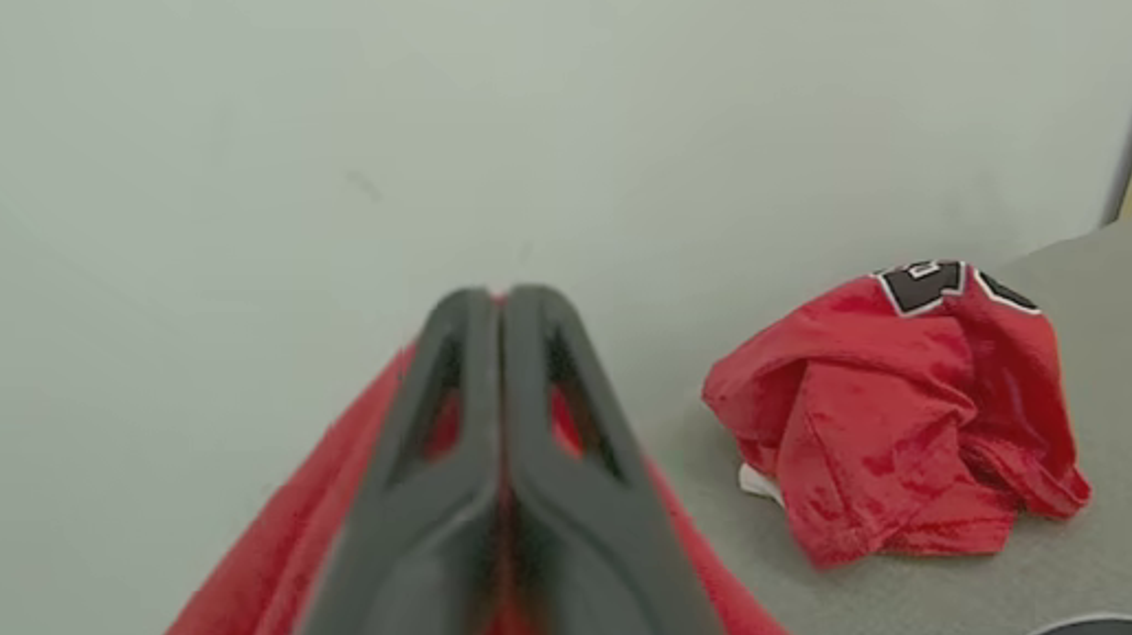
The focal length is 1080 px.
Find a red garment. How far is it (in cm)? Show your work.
Pixel: (886, 403)
Edges: (774, 485), (1056, 352)
Size in pixels = √((1056 − 774)² + (485 − 352)²) = 312 px
Actual size ≈ 15.3 cm
Distance = focal length × actual size ÷ size in pixels = 1080 × 15.3 ÷ 312 = 53.0 cm
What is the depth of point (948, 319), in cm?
55.0
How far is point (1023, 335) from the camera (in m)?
0.531
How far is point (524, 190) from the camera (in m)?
0.834
